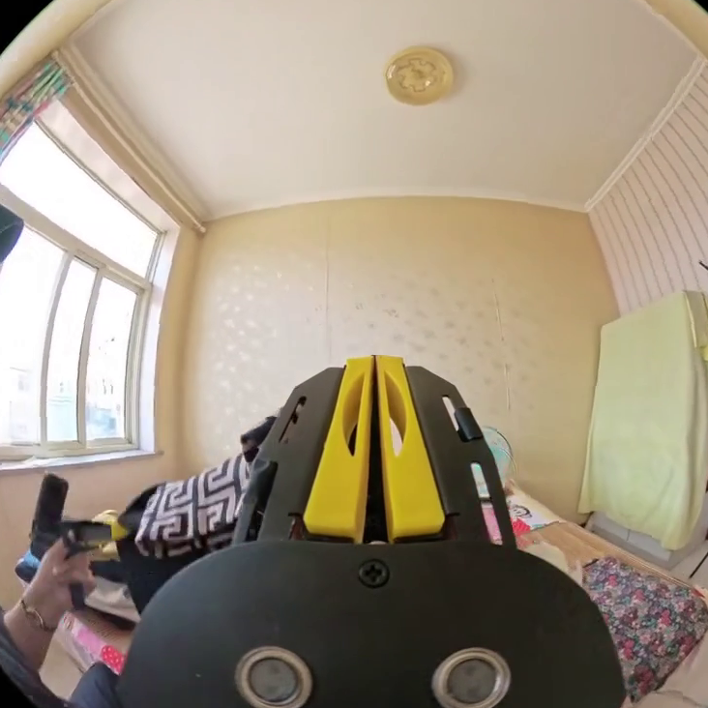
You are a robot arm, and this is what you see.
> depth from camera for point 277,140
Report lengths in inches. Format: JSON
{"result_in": 66.5}
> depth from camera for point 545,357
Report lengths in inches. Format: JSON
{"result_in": 74.6}
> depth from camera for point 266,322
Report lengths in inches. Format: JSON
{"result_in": 84.9}
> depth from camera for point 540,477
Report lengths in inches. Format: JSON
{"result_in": 68.0}
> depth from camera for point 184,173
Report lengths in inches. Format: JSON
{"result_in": 72.4}
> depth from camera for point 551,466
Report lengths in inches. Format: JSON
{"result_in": 68.0}
